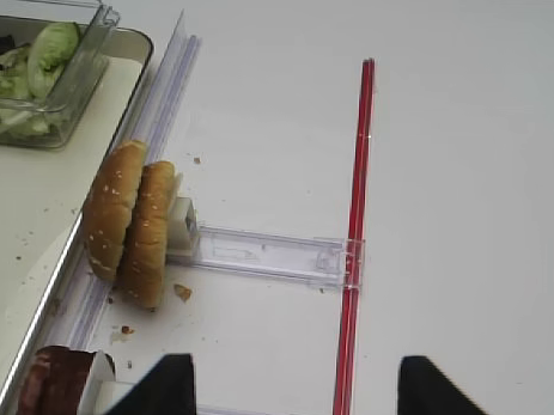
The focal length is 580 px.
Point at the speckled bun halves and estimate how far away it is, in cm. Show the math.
Location: (138, 223)
Edge pixels: (118, 288), (137, 141)
Span in pixels = sqrt((137 - 118)^2 + (288 - 141)^2) = 148 px
Actual span: about 8.8 cm
Distance = focal length * actual span / span in pixels = 580 * 8.8 / 148 = 34.5 cm
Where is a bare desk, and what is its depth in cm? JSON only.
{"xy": [510, 209], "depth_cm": 43.9}
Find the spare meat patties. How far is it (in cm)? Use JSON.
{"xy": [49, 403], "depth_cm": 28.2}
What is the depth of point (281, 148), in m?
0.467
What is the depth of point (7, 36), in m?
0.496
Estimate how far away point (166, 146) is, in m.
0.462
